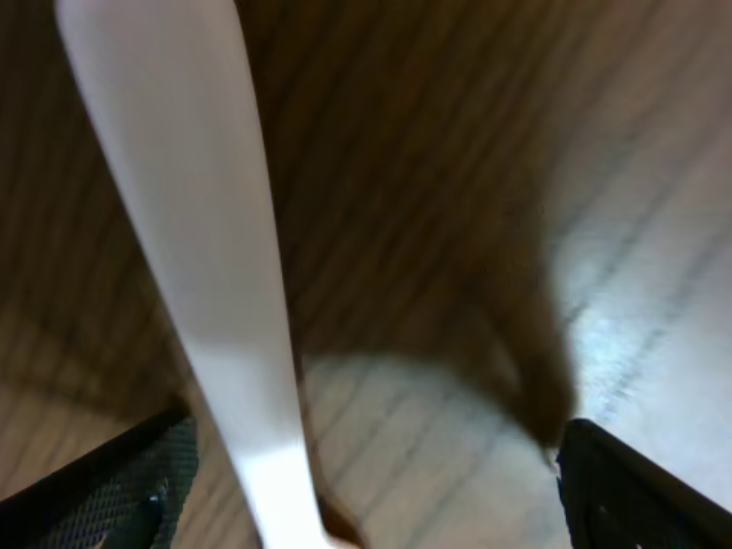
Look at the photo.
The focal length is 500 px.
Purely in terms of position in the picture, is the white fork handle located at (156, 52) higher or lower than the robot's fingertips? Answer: higher
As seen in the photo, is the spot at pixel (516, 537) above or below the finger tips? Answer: below
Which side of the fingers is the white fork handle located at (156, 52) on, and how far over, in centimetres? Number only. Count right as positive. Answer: -2.9
